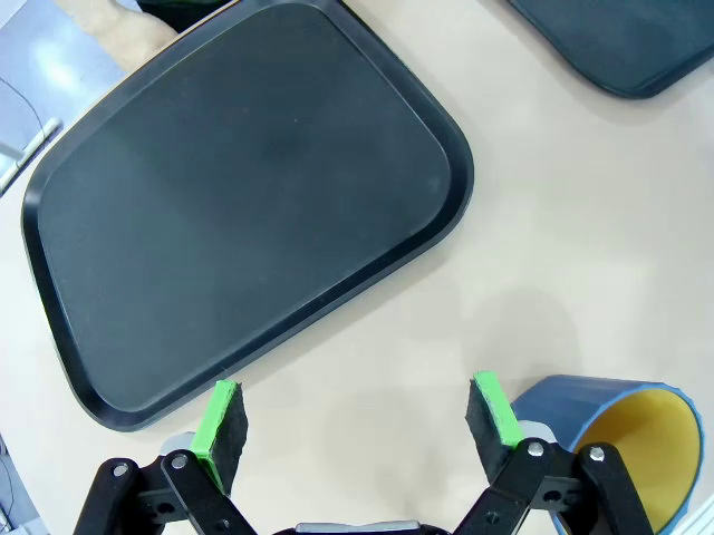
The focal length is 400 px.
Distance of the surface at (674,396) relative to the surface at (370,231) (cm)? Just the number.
20
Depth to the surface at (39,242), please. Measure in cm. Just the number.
29
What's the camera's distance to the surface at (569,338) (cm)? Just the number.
24
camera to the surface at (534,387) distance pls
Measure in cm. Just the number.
23
